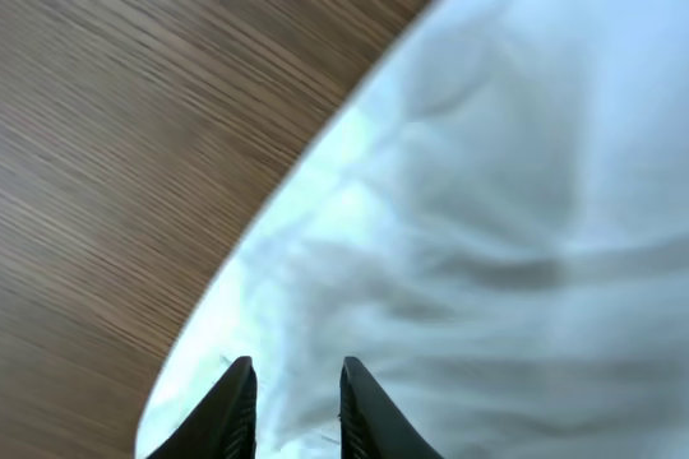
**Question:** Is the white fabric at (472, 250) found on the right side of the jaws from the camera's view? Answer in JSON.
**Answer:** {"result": true}

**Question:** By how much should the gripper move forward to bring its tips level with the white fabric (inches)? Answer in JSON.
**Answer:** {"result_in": 2.1}

